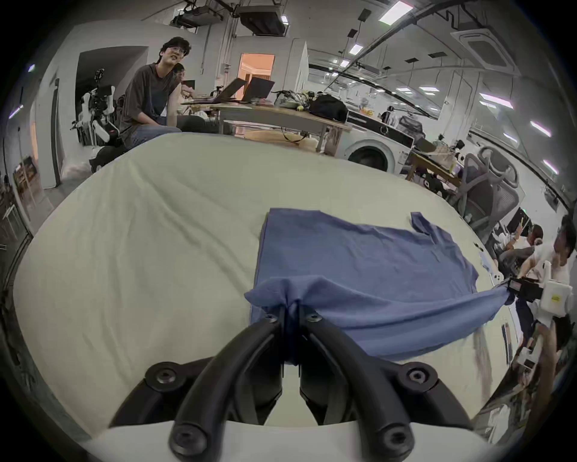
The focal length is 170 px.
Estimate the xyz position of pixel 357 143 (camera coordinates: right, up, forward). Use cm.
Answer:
(49.8, 64.2, 107.3)

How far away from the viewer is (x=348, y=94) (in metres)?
5.492

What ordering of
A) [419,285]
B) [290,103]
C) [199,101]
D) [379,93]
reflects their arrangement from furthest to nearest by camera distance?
1. [379,93]
2. [290,103]
3. [199,101]
4. [419,285]

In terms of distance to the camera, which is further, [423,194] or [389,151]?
[389,151]

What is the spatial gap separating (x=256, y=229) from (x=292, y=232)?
67 mm

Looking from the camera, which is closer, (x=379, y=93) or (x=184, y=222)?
(x=184, y=222)

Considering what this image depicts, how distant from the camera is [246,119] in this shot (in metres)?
0.970

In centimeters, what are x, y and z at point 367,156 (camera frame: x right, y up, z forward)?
(60.7, 57.9, 114.7)

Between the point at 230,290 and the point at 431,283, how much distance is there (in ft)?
1.352

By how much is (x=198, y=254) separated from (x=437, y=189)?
4.534 m

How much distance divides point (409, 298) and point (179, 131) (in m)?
1.274

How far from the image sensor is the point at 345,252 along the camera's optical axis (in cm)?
30.5

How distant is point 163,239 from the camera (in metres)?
0.245

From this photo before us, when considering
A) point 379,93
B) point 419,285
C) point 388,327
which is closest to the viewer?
point 388,327

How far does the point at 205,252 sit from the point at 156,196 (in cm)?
21.9

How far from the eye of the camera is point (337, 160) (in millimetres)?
814

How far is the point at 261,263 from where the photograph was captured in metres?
0.256

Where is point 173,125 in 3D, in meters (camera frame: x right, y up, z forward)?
(-0.864, 0.797, 0.935)

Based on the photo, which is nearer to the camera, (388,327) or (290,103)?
(388,327)

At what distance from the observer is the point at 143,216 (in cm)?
26.8

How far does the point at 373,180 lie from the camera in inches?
27.47

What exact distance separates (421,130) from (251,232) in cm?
266.6

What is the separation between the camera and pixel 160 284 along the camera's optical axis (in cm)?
19.2
